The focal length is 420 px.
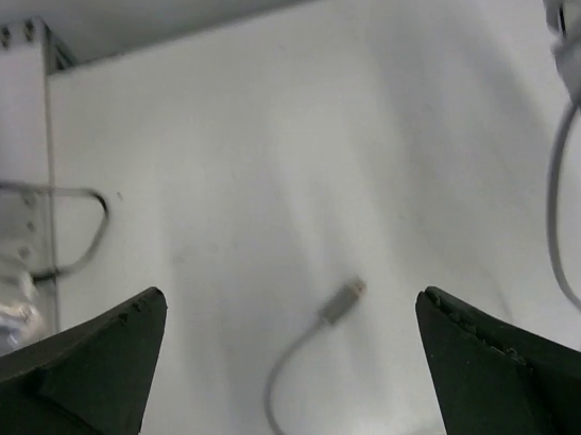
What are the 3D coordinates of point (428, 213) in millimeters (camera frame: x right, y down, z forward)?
(122, -3, 368)

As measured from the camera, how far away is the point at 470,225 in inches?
14.15

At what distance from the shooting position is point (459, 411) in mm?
110

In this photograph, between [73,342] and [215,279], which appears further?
[215,279]

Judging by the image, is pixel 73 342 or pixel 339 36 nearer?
pixel 73 342

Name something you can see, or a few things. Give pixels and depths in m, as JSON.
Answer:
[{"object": "grey plug", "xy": [342, 301], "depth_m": 0.348}]

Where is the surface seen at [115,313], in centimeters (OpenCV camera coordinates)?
(-4.8, 2.6, 11.4)

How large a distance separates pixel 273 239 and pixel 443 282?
0.15 metres

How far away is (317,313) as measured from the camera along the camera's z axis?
13.66 inches

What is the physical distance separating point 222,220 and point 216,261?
0.131 ft

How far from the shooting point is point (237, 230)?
0.38 meters

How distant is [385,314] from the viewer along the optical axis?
0.34 m

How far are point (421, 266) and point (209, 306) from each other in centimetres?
18.4

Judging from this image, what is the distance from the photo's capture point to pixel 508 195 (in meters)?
0.36

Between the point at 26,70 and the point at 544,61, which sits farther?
the point at 26,70

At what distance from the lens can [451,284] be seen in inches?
13.46

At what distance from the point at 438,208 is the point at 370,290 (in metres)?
0.10

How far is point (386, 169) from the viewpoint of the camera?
0.39 m
